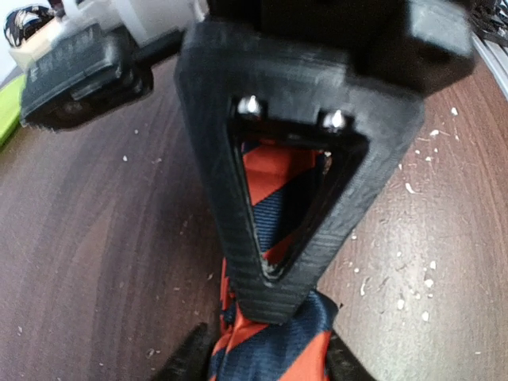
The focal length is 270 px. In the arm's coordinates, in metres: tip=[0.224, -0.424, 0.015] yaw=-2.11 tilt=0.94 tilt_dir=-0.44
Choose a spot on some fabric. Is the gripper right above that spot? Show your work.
Fabric: at (252, 351)
Where the gripper would land: (263, 337)
Offset right in the image ≈ -0.001 m
Offset up in the image ≈ -0.004 m
Image right, in the arm's axes = (cos(yaw), sin(yaw)) = (cos(-2.11), sin(-2.11)) = (-0.513, -0.858)
Image up, in the arm's axes = (-sin(yaw), cos(yaw)) = (0.858, -0.513)
Move = offset right × image right + offset up × image up = -0.001 × (-0.513, -0.858) + (-0.004) × (0.858, -0.513) = (-0.003, 0.003) m
New position = tip + move = (0.224, -0.424) + (-0.003, 0.003) = (0.221, -0.421) m
Distance to move = √((-0.003)² + 0.003²) = 0.004 m
Lined up (within 0.02 m)? 0.004 < 0.02, so yes
